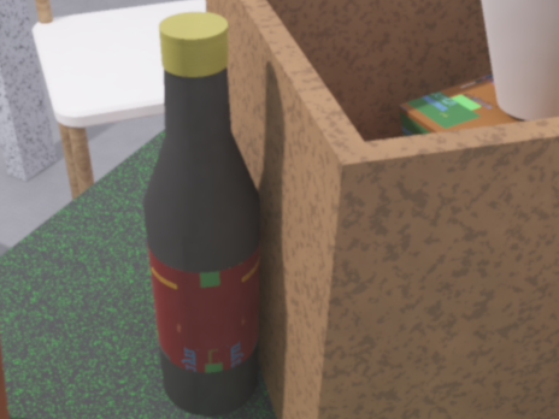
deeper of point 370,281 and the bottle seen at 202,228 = bottle seen at 202,228
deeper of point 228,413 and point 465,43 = point 465,43
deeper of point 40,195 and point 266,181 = point 40,195
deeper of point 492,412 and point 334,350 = point 492,412
